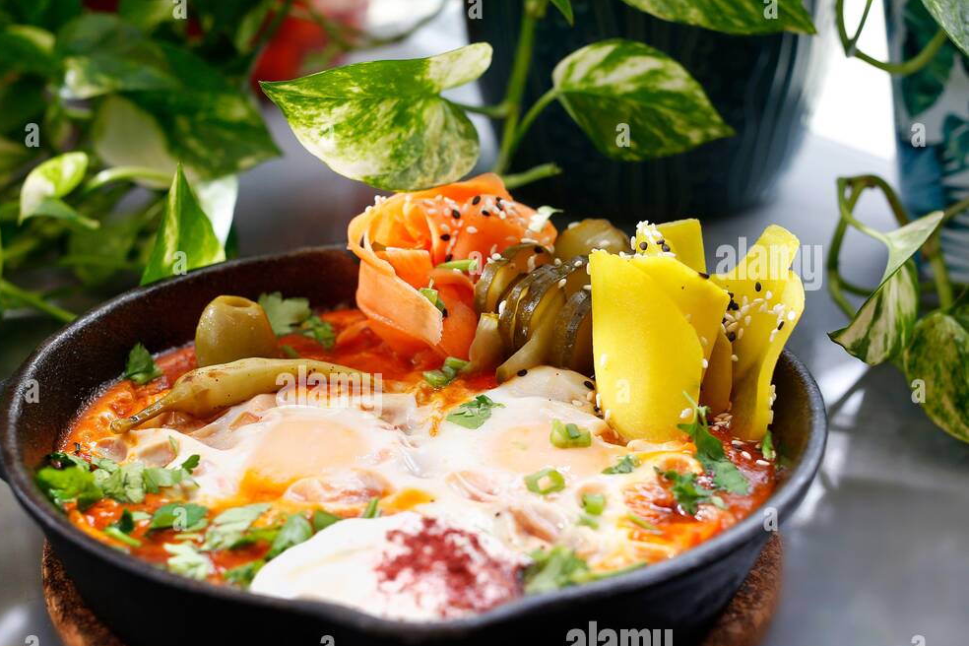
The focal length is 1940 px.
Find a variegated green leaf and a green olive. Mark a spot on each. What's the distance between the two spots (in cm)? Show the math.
Variegated green leaf: pixel (387, 117), depth ≈ 60.7 cm
Green olive: pixel (233, 332), depth ≈ 59.7 cm
Difference in the image plane ≈ 8.3 cm
Depth difference = 60.7 − 59.7 = 1.0 cm
Distance = √(difference in the image plane² + depth difference²) = √(8.3² + 1.0²) = 8.4 cm
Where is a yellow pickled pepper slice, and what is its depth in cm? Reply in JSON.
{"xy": [760, 325], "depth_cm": 55.7}
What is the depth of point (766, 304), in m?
0.558
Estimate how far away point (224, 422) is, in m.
0.581
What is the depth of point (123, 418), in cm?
59.0
